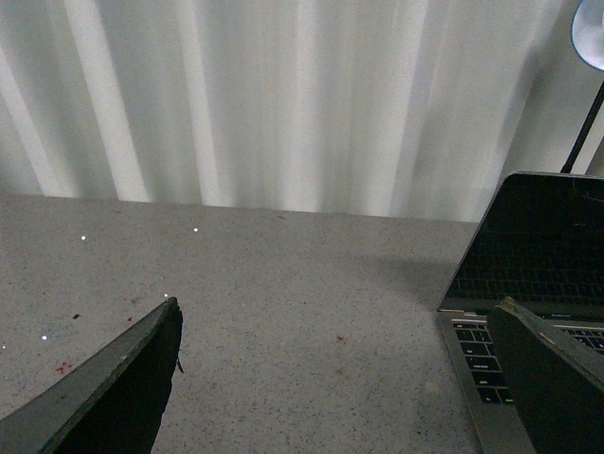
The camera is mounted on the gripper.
For the surface at (466, 124) versus the surface at (524, 360), closer to the camera is the surface at (524, 360).
Looking through the camera, the surface at (551, 313) is about 440mm away.
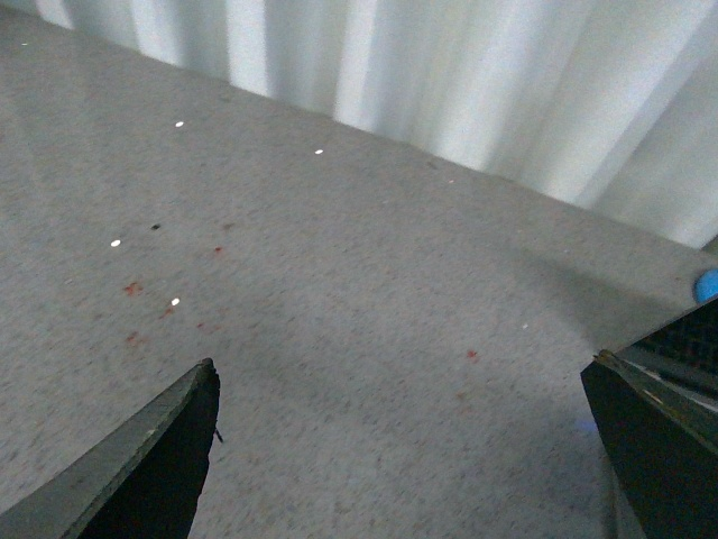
For the surface at (528, 475) versus the surface at (674, 285), closer to the camera is the surface at (528, 475).
Looking through the camera, the surface at (35, 84) is about 524mm away.
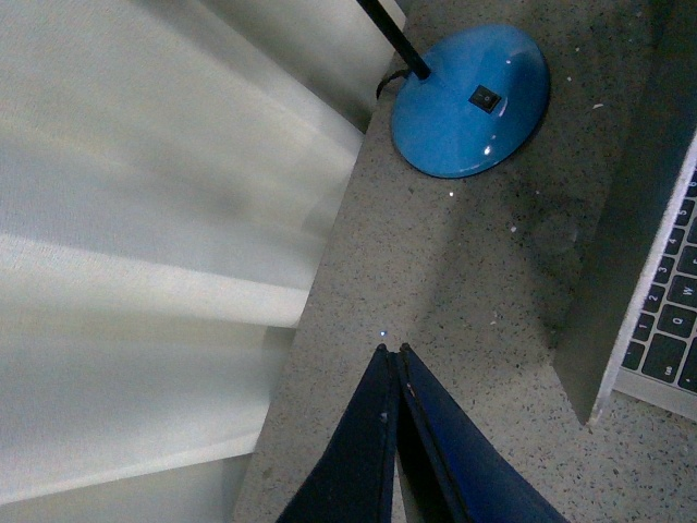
For the surface at (295, 474) versus the surface at (511, 186), closer to the camera is the surface at (511, 186).
Looking through the camera, the surface at (174, 247) is about 319mm away.
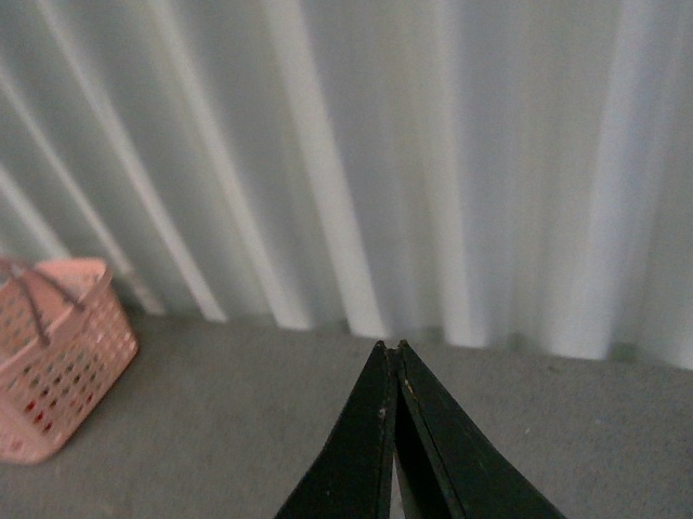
For the surface at (553, 340) versus the surface at (214, 242), closer to the camera is the surface at (553, 340).
Looking through the camera, the surface at (619, 418) is about 504mm away.
